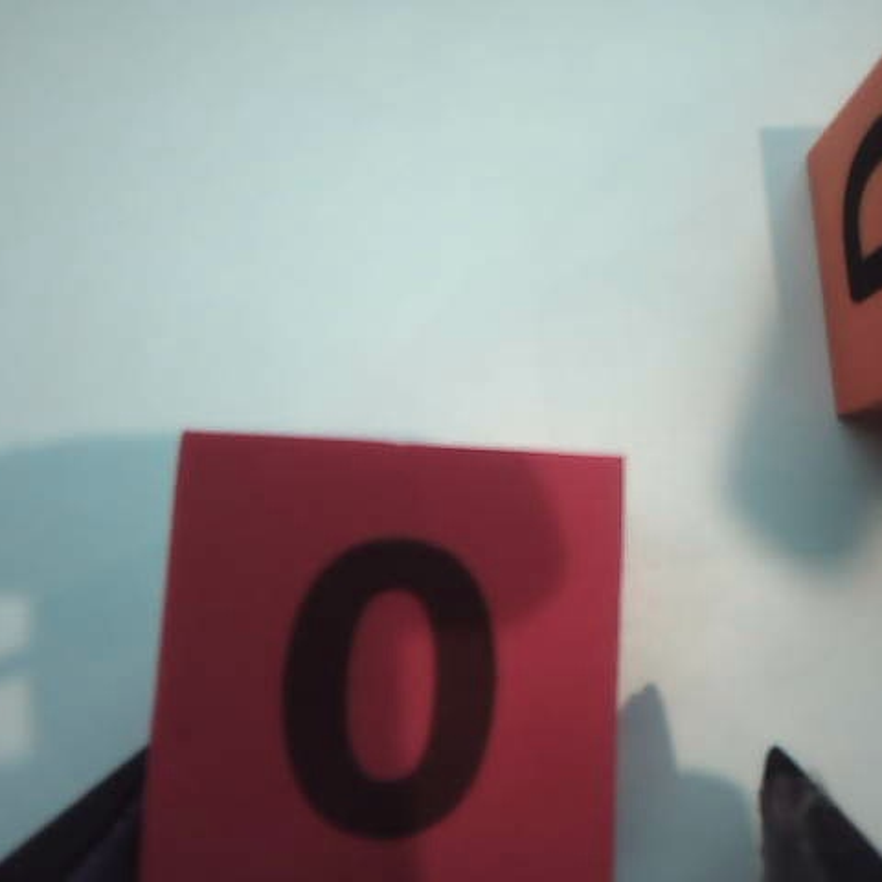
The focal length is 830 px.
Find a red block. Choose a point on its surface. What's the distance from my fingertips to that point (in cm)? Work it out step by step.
Where the fingertips would meet: pixel (463, 777), depth ≈ 9.5 cm
Red block: pixel (392, 625), depth ≈ 8.9 cm
Forward = object depth - fingertip depth = 8.9 - 9.5 = -0.6 cm
Right of the fingertips ≈ -0.7 cm
Down from the fingertips ≈ -1.8 cm
Distance = √(forward² + right² + down²) = √((-0.6)² + (-0.7)² + (-1.8)²) = 2.0 cm
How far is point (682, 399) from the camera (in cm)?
14.9
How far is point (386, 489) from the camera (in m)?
0.09
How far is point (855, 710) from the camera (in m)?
0.14
